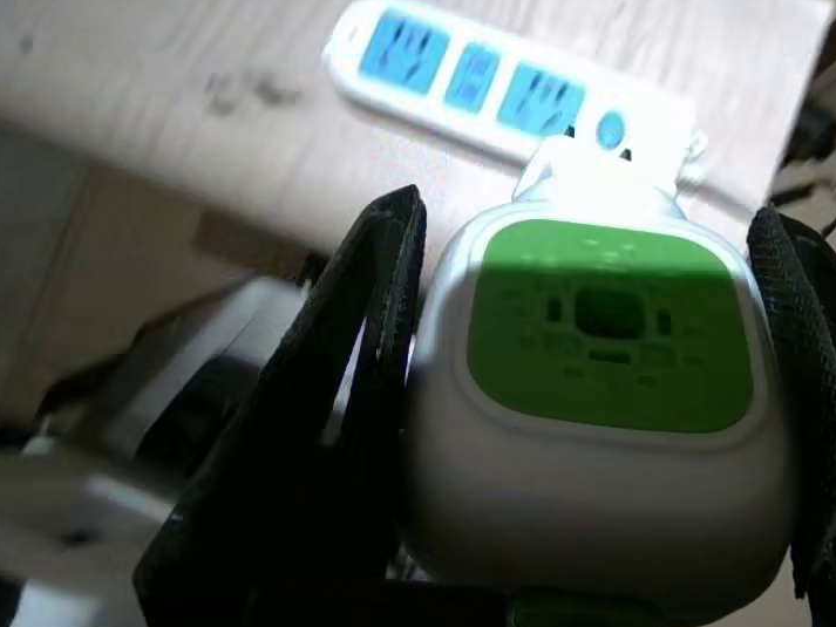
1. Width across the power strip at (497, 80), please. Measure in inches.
2.2 inches
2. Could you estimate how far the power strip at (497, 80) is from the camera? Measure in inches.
13.5 inches
